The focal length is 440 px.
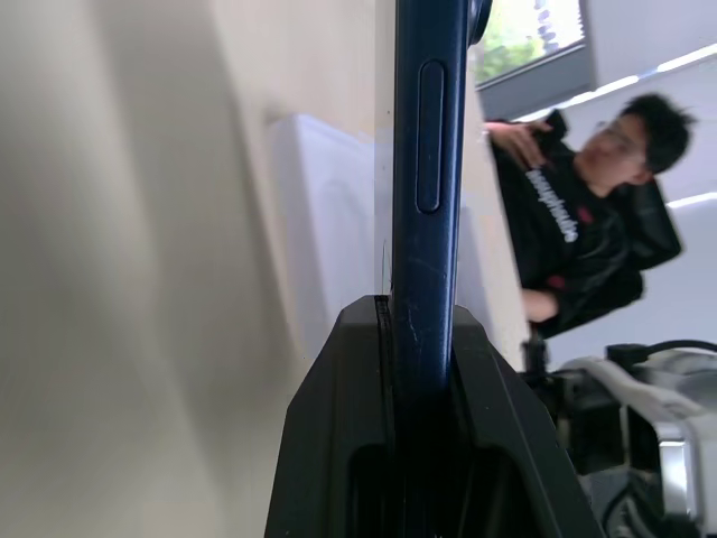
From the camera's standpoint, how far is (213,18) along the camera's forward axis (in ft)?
0.587

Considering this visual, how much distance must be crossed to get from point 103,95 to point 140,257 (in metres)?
0.049

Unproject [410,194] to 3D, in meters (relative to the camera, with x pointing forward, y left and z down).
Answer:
(0.066, -0.008, -0.012)

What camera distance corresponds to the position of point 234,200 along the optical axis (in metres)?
0.172

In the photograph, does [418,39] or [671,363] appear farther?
[671,363]

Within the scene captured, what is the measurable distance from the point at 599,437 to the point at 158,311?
0.719 ft

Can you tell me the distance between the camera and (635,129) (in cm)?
103.0

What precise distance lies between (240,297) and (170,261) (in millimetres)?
32

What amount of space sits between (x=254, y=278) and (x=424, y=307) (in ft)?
0.389

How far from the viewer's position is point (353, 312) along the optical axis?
0.082 meters

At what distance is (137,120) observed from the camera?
0.137 meters

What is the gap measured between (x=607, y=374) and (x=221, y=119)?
25.0 cm

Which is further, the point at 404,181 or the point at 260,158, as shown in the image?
the point at 260,158

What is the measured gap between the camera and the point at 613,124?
3.490 ft

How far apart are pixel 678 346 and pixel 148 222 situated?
34.2cm

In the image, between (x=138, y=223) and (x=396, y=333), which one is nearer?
(x=396, y=333)

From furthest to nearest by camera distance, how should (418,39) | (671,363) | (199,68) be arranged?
1. (671,363)
2. (199,68)
3. (418,39)

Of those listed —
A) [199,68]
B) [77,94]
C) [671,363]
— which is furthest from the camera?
[671,363]

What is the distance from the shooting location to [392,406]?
6.4 cm

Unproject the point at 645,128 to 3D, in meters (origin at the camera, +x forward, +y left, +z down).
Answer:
(1.021, -0.670, -0.337)

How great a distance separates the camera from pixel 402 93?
0.214ft

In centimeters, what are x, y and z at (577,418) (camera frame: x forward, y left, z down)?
(22.7, -11.3, 7.6)

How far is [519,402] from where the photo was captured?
6.4 cm
